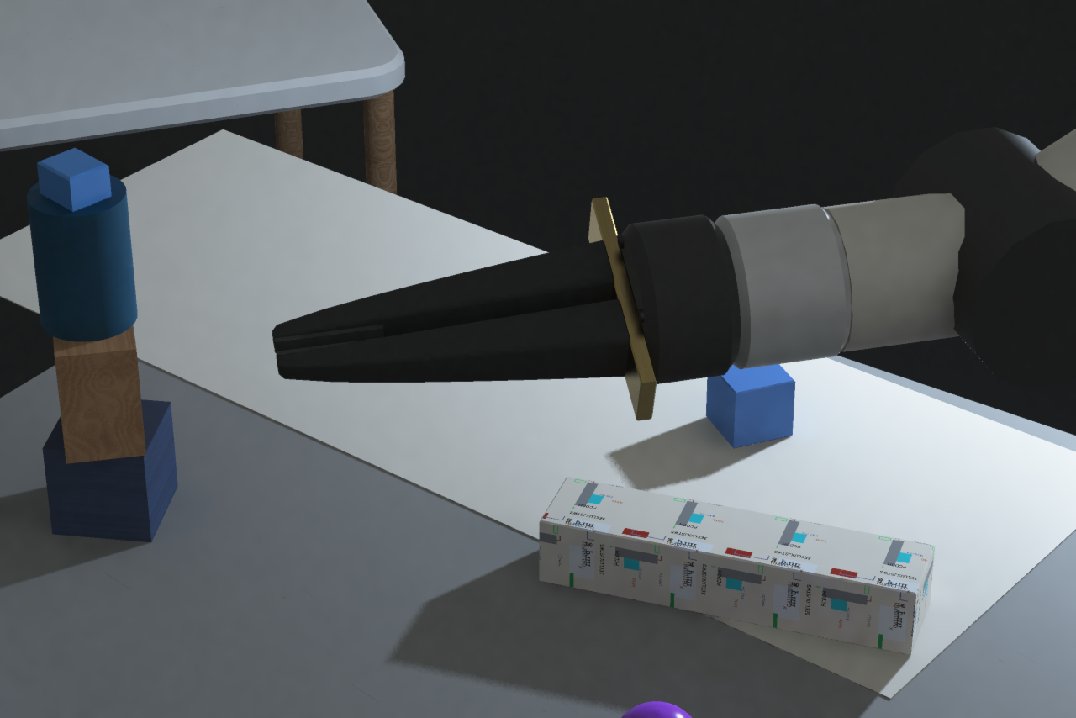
Question: Compute the depth of the cylinder seen at x=83, y=266 in camera coordinates.
a. 4.4 feet
b. 2.6 feet
Answer: a

Question: How far away from the viewer does the block seen at x=74, y=179 sit?
a. 1.1 feet
b. 0.6 feet
c. 4.3 feet
d. 2.2 feet
Answer: c

Question: What's the distance from my viewpoint to the point at x=668, y=190?
a. 4.8 feet
b. 7.1 feet
c. 15.5 feet
d. 10.5 feet
Answer: d

Question: Guess how far the point at x=496, y=138 is from the lens.
a. 10.9 feet
b. 6.0 feet
Answer: a

Question: I want the one farther from the camera, the box seen at x=737, y=564 or the point at x=849, y=161.
a. the point at x=849, y=161
b. the box seen at x=737, y=564
Answer: a

Question: What's the depth of the point at x=627, y=521 in this frame?
a. 4.5 feet
b. 2.1 feet
Answer: a

Question: Which object, the point at x=603, y=575 or the point at x=563, y=280, has more distance to the camera?
a. the point at x=563, y=280
b. the point at x=603, y=575
Answer: b

